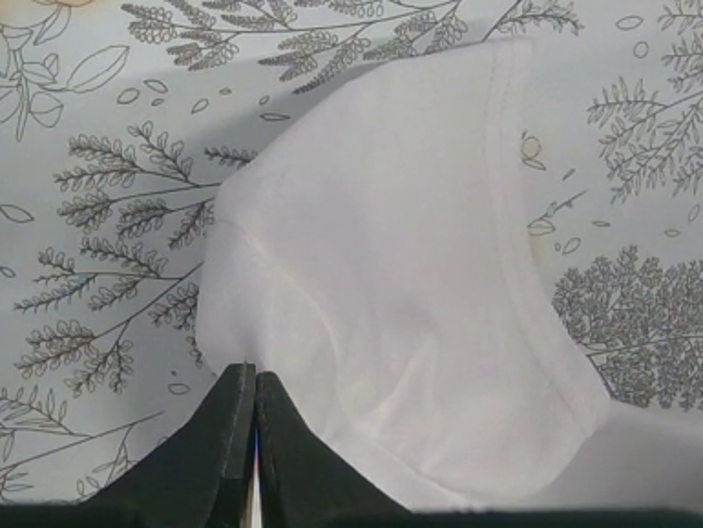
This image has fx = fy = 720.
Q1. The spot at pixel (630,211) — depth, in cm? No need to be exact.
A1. ~29 cm

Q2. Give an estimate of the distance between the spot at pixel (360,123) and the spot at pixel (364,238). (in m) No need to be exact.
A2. ~0.04 m

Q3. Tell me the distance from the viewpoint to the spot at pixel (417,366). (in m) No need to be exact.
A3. ~0.25 m

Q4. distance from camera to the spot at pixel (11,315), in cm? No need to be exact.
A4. ~20 cm

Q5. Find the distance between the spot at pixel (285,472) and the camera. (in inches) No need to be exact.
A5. ~4 in

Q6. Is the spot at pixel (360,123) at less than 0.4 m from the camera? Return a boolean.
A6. true

